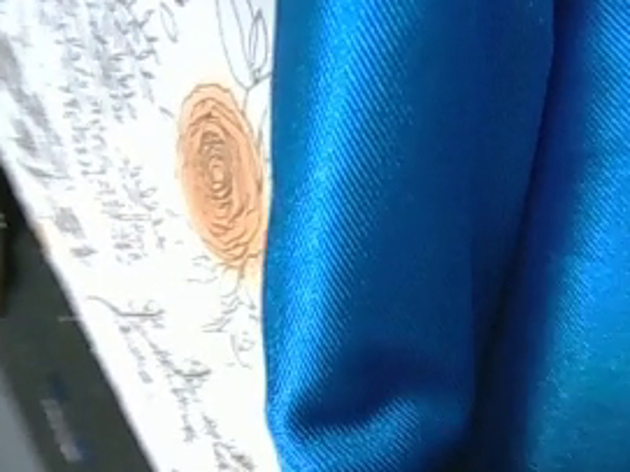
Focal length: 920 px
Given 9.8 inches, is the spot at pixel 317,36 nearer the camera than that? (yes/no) Yes.
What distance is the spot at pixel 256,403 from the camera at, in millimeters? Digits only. 211
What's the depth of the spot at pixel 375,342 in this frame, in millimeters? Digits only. 108
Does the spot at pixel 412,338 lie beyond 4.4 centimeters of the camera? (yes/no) Yes.
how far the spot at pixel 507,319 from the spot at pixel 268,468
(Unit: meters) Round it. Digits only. 0.11
